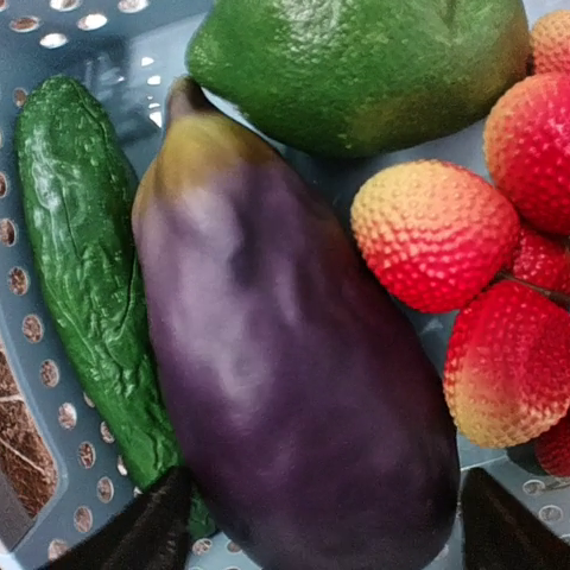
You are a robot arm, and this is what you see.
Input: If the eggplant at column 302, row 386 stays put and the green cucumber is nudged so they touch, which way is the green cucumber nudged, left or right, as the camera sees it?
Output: right
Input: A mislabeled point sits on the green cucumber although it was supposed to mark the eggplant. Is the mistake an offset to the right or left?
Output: left
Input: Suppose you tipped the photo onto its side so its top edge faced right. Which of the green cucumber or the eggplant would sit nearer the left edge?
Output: the eggplant
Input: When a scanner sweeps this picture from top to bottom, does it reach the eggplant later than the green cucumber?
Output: yes
